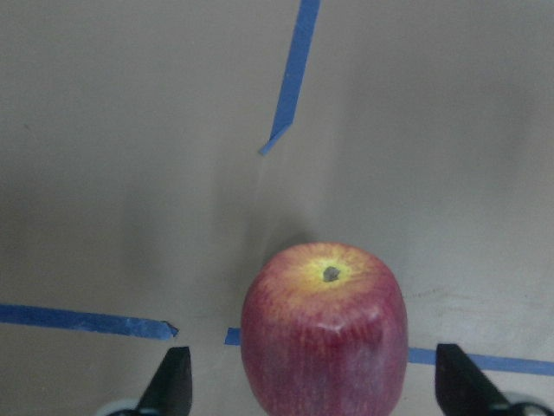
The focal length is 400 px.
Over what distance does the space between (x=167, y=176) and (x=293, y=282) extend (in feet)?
0.27

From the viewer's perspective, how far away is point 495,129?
0.23 meters

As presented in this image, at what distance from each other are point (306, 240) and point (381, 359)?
0.250 ft

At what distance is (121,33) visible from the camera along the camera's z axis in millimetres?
182

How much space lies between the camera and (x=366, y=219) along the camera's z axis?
0.737 feet

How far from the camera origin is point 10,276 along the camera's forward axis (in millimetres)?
189

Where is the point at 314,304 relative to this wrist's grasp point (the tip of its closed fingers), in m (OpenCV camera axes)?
(0.002, -0.020, 0.000)

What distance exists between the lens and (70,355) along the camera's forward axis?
0.20 metres

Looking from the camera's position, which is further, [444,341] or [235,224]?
[444,341]

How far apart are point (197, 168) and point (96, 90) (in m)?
0.06

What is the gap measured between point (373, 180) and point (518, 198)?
0.10 m

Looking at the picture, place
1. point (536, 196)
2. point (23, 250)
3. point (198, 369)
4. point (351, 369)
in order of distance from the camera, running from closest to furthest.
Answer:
point (351, 369) → point (23, 250) → point (198, 369) → point (536, 196)

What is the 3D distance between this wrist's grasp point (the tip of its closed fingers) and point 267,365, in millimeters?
18

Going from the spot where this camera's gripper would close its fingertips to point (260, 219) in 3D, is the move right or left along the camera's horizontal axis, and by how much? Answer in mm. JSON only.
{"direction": "left", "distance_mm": 23}

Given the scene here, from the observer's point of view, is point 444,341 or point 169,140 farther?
point 444,341

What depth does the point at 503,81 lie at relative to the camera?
0.23 metres

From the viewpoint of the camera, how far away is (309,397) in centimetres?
15.5

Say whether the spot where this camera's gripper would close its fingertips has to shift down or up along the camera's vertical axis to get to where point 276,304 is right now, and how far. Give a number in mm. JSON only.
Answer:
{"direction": "up", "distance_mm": 19}

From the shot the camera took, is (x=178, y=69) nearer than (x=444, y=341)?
Yes

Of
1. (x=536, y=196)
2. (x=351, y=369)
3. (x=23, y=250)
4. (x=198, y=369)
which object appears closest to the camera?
(x=351, y=369)

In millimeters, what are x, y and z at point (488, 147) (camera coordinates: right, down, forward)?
(122, -36, 234)

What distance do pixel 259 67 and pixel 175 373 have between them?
14.3 centimetres

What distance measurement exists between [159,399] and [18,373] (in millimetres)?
130

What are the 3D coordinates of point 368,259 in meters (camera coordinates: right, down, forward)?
(0.043, 0.024, 0.196)

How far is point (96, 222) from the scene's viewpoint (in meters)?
0.19

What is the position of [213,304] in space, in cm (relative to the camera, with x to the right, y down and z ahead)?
(-3.5, 5.0, 21.3)

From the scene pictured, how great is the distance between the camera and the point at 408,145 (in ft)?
0.73
